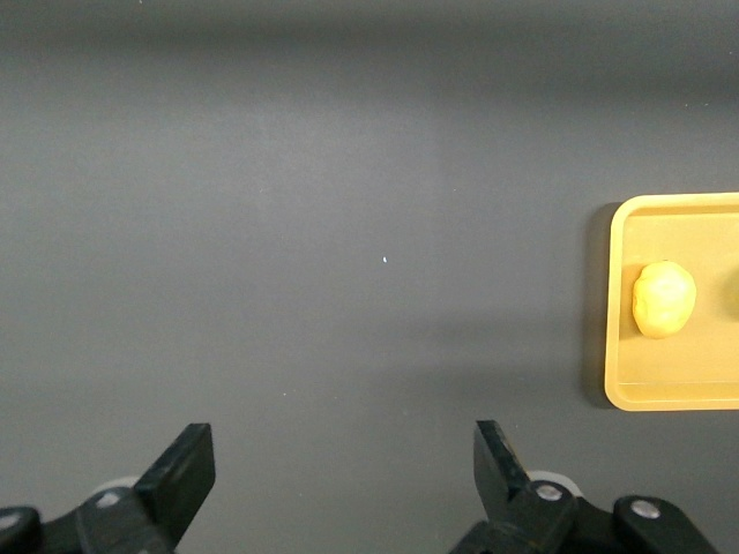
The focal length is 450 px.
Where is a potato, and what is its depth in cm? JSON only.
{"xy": [664, 298], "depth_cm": 51.3}
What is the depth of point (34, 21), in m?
0.53
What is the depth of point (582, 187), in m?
0.54
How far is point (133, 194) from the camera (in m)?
0.55
